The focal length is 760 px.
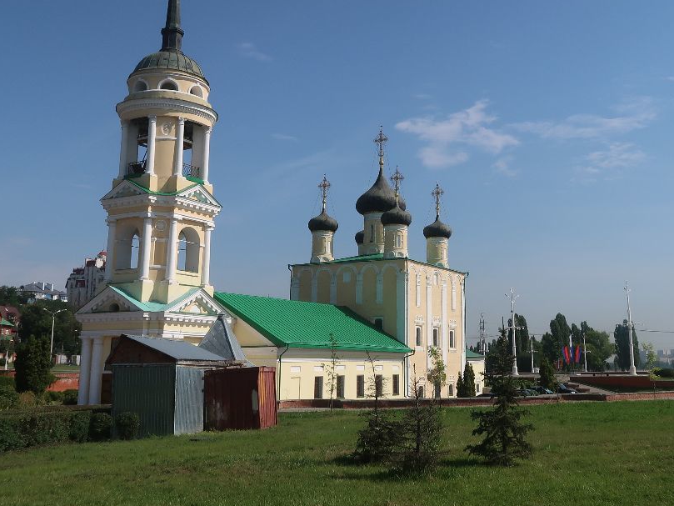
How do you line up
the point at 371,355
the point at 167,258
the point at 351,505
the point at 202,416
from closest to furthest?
the point at 351,505 < the point at 202,416 < the point at 167,258 < the point at 371,355

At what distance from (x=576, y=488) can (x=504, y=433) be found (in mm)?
2820

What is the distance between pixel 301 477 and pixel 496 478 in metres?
3.31

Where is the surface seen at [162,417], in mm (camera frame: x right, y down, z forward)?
(-4765, 4490, 21824)

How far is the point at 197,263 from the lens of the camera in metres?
35.2

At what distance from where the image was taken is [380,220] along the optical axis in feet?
170

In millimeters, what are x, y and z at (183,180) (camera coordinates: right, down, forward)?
(-6662, -3197, 33978)

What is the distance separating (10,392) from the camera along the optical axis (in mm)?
34408

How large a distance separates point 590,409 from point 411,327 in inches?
804

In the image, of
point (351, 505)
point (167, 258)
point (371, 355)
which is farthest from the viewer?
point (371, 355)

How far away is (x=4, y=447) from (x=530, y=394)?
23.2 metres

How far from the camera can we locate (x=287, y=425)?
2371cm

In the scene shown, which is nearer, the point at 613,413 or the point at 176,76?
the point at 613,413

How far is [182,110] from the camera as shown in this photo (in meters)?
34.0

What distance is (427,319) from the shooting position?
48.6 metres

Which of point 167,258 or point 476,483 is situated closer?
point 476,483

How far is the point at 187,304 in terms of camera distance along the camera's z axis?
33.5 metres

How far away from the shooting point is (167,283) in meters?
33.3

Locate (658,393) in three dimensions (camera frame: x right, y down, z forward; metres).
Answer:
(14.73, 6.48, 34.11)

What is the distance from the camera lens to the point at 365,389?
135 ft

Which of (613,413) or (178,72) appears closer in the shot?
(613,413)

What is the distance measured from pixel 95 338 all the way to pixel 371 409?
12.0m

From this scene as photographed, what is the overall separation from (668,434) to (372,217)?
35332 mm
